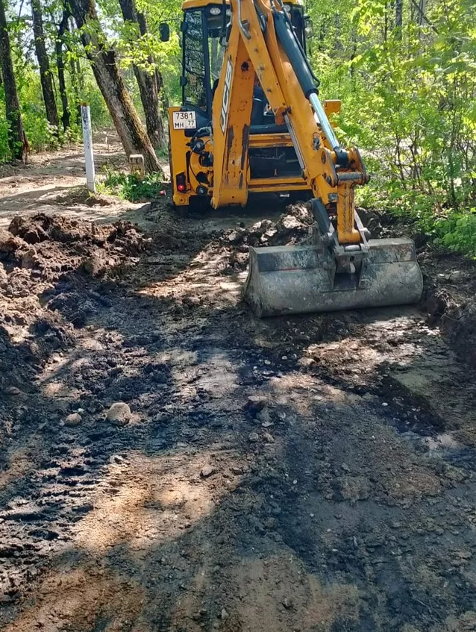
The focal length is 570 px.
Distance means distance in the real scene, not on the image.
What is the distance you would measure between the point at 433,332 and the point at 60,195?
8.40 m

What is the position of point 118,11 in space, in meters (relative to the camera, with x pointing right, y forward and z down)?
(-3.98, 18.42, -10.12)

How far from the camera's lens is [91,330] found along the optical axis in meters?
4.98

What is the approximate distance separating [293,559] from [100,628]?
2.71 ft

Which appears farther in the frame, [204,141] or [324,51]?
[324,51]

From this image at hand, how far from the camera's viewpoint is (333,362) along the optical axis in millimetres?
4212

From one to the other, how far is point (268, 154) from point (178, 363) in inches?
178

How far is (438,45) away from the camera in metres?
5.44

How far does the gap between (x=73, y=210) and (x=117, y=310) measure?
479 centimetres

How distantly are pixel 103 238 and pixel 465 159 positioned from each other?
442 cm

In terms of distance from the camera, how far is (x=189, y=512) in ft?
9.11

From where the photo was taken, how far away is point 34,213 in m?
9.27

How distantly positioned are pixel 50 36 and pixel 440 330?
12.4 metres

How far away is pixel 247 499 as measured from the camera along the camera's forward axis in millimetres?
2840

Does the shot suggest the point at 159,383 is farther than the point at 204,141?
No

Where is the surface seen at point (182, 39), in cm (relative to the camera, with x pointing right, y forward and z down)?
(-85, 848, -423)

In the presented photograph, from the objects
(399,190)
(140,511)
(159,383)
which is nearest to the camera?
(140,511)

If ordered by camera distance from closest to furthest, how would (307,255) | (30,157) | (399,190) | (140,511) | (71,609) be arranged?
(71,609)
(140,511)
(307,255)
(399,190)
(30,157)

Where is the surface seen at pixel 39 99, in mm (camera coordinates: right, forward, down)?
(-9750, 27494, -10654)

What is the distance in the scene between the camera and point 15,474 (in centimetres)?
316

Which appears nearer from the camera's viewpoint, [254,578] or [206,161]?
[254,578]

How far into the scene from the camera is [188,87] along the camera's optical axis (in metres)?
8.46

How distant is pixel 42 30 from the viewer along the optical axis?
15.9 meters
